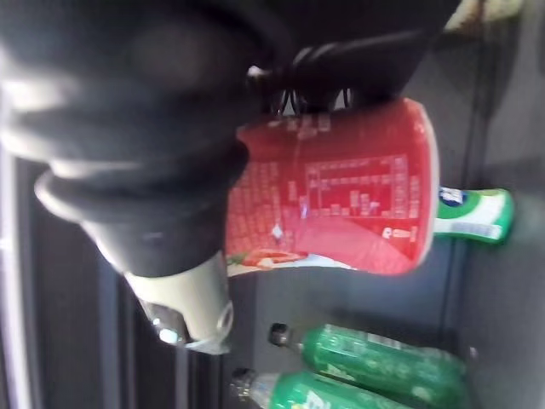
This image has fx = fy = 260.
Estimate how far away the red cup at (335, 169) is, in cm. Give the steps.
True span: about 4.8 cm
Endpoints: (329, 257), (339, 111)
Span in pixels = sqrt((339 - 329)^2 + (257 - 111)^2) = 146 px
Depth = focal length * true span / span in pixels = 260 * 4.8 / 146 = 8.5 cm
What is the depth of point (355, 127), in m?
0.08
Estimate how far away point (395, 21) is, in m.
0.05
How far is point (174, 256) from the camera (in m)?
0.07
